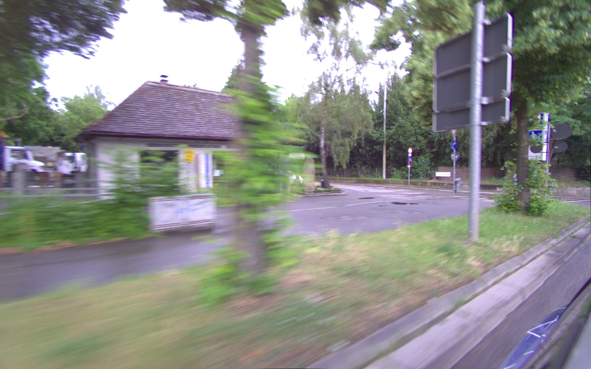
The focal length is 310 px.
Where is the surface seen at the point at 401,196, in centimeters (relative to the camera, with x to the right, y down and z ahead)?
(730, 96, 2036)

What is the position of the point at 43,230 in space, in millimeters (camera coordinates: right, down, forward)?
(-4479, 862, 5520)

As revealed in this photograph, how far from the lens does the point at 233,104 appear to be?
288cm

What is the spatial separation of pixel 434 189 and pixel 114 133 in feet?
84.3

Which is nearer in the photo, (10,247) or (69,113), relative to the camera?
(10,247)

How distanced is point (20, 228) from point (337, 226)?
21.2 feet

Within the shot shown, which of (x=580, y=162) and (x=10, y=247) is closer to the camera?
(x=10, y=247)

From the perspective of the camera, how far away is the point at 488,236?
6523 mm

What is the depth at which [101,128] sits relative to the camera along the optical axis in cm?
1221

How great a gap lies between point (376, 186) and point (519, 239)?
2392 cm

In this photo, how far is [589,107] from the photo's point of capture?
79.2 ft

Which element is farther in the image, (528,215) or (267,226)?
(528,215)

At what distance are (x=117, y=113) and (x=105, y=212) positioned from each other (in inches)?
351

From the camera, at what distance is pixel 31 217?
556 centimetres

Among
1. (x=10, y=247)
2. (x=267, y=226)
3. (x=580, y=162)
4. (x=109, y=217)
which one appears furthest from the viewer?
(x=580, y=162)

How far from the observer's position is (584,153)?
99.0 feet

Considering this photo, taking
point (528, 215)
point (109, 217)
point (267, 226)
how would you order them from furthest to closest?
point (528, 215) → point (267, 226) → point (109, 217)

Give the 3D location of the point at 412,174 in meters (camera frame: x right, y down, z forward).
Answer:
(12.64, -0.62, 32.00)

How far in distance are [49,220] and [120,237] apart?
122cm

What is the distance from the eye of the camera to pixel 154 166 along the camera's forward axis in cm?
692

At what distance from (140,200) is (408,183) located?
29.3m

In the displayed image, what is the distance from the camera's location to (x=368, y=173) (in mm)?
37096

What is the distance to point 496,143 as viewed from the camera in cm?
2986
